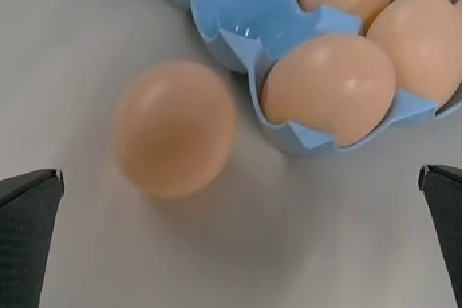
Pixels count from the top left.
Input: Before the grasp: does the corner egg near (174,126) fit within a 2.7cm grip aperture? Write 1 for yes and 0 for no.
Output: 0
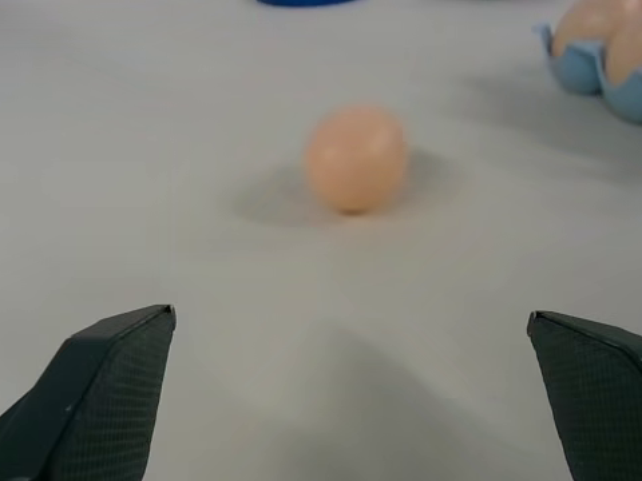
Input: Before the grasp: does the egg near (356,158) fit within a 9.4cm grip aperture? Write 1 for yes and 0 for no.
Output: 1
